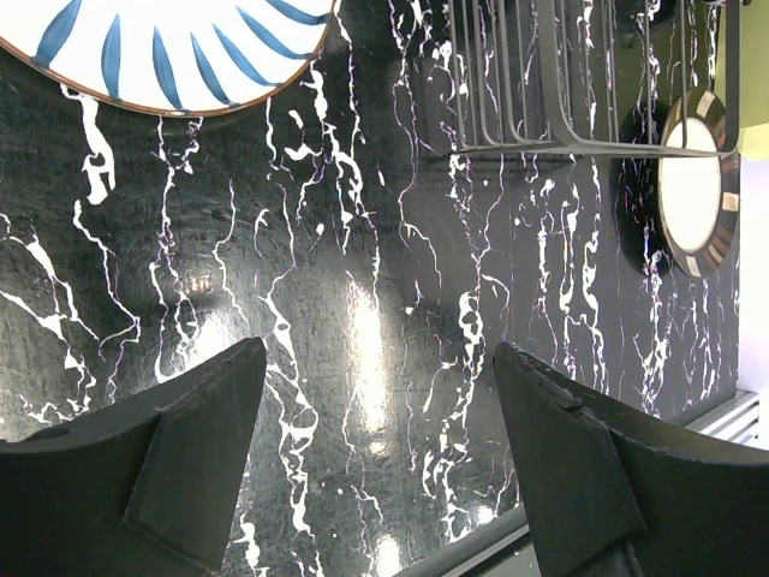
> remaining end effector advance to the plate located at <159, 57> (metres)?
0.157 metres.
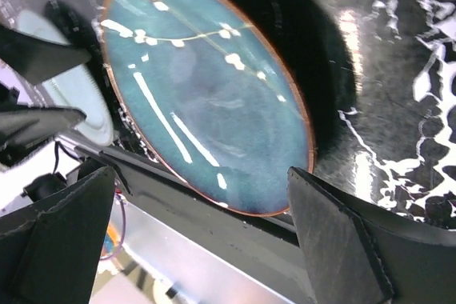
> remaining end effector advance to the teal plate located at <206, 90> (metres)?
0.109 metres.
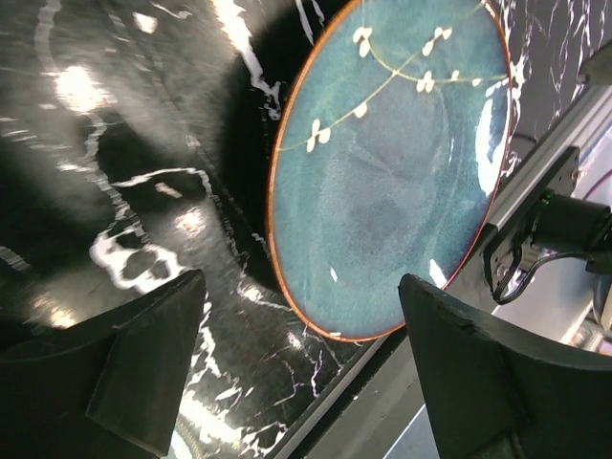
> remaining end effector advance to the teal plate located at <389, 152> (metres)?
0.108 metres.
